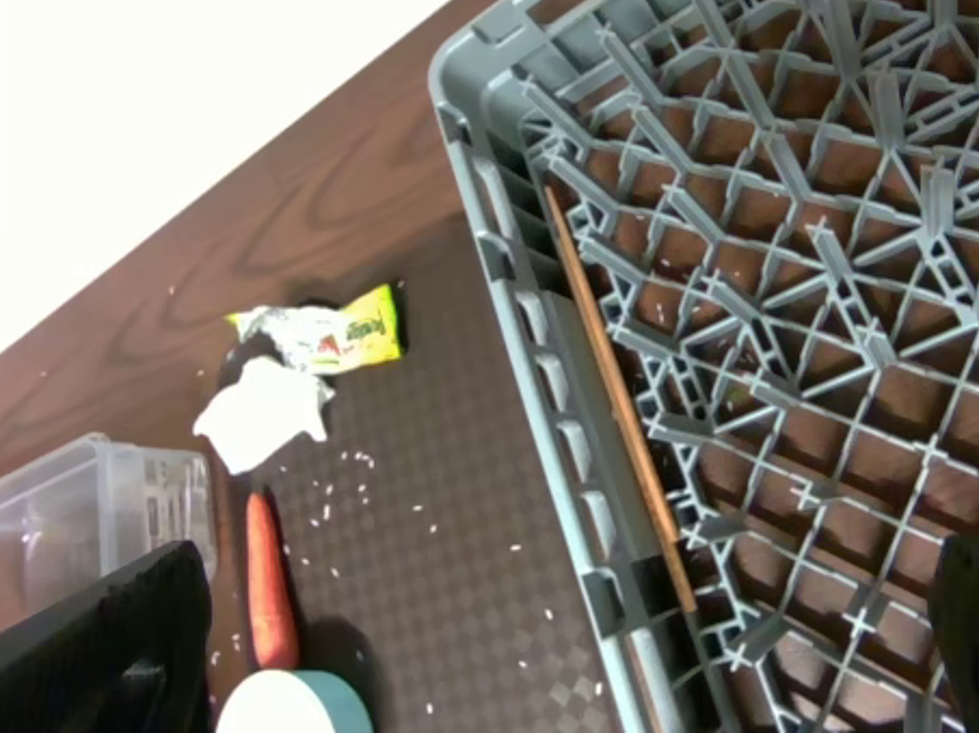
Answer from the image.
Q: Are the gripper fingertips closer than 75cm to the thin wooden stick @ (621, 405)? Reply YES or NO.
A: YES
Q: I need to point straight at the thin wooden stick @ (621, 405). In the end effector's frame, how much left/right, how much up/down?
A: 2.5cm to the right, 13.5cm down
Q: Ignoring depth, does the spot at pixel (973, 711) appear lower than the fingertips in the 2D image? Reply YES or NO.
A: YES
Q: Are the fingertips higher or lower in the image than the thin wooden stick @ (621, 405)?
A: lower
